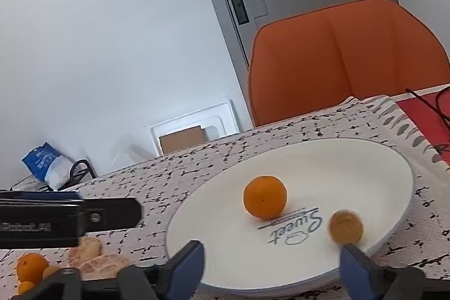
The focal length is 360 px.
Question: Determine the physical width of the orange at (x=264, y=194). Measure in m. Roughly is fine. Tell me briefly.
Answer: A grasp on the orange at (x=264, y=194) requires a jaw opening of about 0.04m.

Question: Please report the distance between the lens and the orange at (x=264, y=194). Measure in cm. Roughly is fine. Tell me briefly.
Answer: The camera sees the orange at (x=264, y=194) at a depth of 31cm.

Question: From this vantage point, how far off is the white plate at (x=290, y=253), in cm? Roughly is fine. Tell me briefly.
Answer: From the lens, the white plate at (x=290, y=253) is about 27cm away.

